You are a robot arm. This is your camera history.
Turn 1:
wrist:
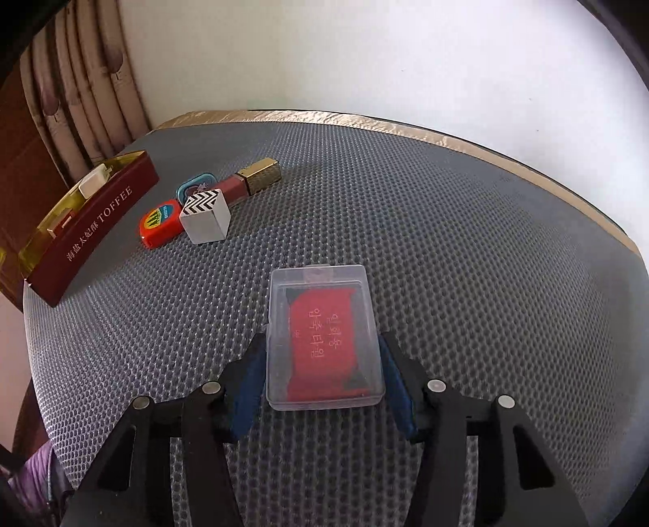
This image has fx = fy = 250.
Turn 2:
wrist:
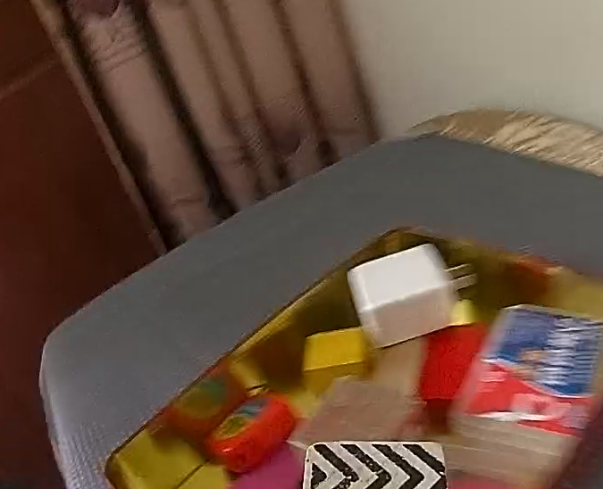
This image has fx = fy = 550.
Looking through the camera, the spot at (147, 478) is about 26.9 centimetres away.
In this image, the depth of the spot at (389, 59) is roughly 82.3 centimetres.
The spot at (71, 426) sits 38.9 centimetres from the camera.
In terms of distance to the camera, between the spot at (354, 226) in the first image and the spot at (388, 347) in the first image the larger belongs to the spot at (354, 226) in the first image.
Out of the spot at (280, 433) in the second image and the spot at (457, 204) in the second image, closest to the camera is the spot at (280, 433) in the second image.
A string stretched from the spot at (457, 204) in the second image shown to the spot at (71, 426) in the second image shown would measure 37.4 centimetres.
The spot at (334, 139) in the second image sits 93.3 centimetres from the camera.
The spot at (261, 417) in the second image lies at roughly 27.5 centimetres from the camera.
